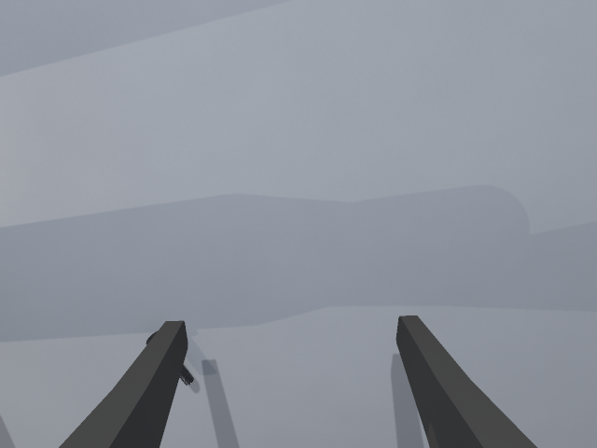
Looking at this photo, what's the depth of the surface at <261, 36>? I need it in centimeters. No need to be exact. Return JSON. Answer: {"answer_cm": 10}
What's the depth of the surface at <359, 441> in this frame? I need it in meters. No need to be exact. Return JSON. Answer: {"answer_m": 0.17}
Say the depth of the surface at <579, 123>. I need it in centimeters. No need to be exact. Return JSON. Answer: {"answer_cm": 11}
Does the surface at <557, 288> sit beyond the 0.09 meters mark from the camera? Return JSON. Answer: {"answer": true}
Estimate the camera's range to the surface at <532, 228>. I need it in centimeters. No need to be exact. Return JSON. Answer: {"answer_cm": 13}
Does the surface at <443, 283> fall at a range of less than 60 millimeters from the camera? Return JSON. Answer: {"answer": false}
